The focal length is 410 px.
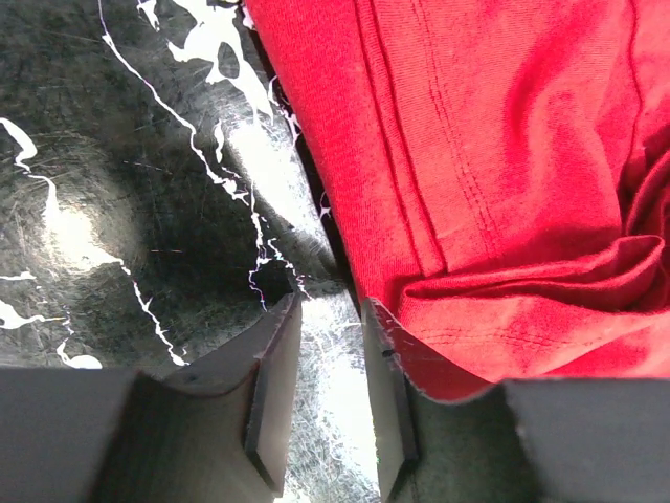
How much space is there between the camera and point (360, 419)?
0.615ft

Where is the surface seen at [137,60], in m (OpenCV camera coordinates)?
(-0.054, -0.053, 0.109)

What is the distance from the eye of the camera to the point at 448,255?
15.2 cm

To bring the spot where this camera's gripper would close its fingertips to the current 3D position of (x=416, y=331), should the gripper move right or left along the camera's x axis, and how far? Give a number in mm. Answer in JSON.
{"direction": "right", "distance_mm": 32}

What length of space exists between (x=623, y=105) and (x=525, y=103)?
0.195 feet

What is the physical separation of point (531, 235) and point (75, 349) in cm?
16.9

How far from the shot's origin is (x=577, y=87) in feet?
0.488

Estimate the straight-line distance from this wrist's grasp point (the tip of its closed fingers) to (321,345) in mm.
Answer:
23

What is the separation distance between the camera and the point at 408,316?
0.152 metres

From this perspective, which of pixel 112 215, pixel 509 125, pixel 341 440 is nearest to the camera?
pixel 112 215

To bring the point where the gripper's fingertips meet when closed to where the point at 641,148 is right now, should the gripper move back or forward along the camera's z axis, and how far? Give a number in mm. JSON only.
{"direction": "forward", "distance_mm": 30}

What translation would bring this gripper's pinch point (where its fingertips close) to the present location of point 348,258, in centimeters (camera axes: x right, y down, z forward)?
(0.6, -1.8, 0.7)

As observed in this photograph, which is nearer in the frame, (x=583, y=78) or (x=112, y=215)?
(x=112, y=215)

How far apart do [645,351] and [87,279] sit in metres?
0.246

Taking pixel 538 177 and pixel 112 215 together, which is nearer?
pixel 112 215

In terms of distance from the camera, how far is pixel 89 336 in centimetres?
12.8

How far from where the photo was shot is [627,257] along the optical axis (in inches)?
6.71

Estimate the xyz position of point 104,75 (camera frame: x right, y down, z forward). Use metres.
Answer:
(-0.062, -0.048, 0.108)

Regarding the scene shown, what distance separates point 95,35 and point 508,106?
0.131m

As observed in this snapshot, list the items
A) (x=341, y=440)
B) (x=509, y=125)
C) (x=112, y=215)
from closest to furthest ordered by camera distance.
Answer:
(x=112, y=215) < (x=509, y=125) < (x=341, y=440)

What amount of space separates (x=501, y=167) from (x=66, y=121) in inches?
5.50

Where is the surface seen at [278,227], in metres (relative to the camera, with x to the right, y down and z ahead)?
(-0.020, -0.009, 0.141)

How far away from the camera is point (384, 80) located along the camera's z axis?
0.127 m

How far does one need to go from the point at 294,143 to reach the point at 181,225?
45 millimetres

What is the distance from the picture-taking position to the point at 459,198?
0.484 feet

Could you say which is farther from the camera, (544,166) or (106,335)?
(544,166)

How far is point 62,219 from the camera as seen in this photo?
0.377ft
